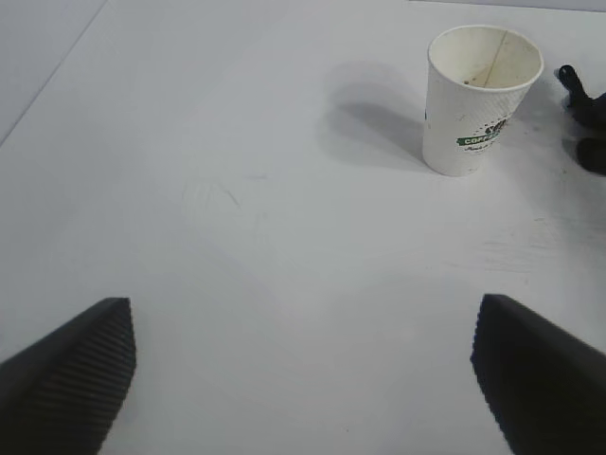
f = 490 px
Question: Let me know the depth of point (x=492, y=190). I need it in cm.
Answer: 45.7

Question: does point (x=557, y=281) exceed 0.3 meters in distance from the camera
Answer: Yes

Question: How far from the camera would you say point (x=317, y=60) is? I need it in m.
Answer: 0.590

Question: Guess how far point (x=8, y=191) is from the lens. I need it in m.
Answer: 0.468

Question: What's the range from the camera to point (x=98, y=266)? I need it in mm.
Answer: 416

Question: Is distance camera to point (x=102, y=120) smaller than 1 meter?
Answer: Yes

